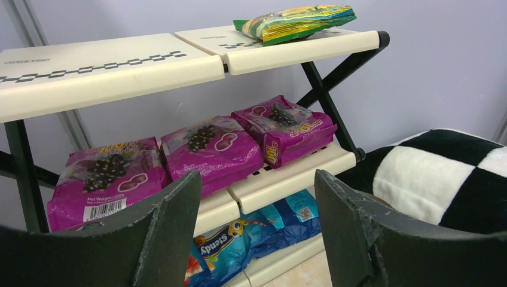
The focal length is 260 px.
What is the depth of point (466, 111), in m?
0.754
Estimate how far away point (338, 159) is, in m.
0.449
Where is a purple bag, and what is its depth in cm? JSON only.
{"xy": [291, 131], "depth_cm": 43.0}
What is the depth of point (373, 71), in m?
0.660
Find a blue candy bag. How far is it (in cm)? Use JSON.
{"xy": [229, 244], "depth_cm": 50.2}
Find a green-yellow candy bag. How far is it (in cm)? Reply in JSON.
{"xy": [291, 24], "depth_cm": 30.3}
